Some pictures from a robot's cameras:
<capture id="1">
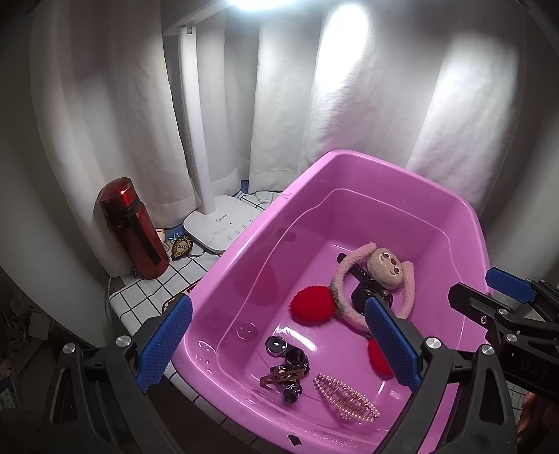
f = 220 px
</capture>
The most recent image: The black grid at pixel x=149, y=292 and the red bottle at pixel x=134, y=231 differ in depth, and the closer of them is the red bottle.
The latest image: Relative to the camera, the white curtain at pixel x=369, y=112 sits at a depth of 0.290 metres.
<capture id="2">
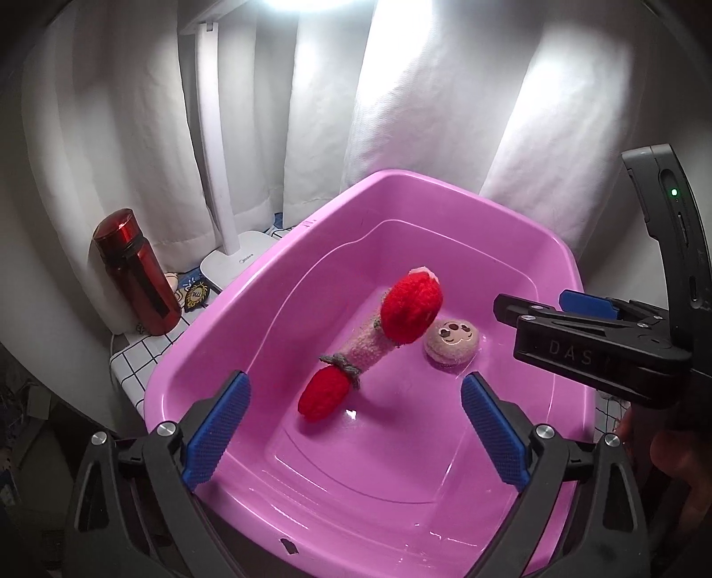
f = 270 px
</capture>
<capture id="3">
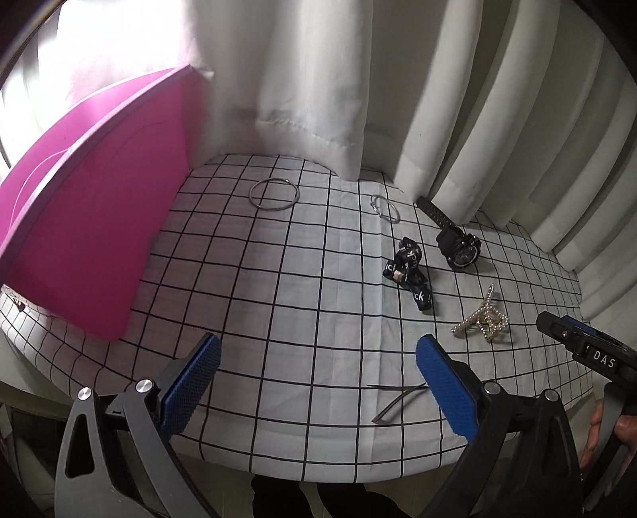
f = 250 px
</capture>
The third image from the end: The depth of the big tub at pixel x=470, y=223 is 0.225 metres.
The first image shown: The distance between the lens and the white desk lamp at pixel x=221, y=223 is 0.442 metres.
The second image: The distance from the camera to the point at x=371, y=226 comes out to 0.317 metres.
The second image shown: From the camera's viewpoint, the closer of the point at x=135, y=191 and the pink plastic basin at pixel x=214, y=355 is the pink plastic basin at pixel x=214, y=355.
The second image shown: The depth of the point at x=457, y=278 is 0.358 metres.
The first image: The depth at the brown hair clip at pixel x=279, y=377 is 0.235 metres.
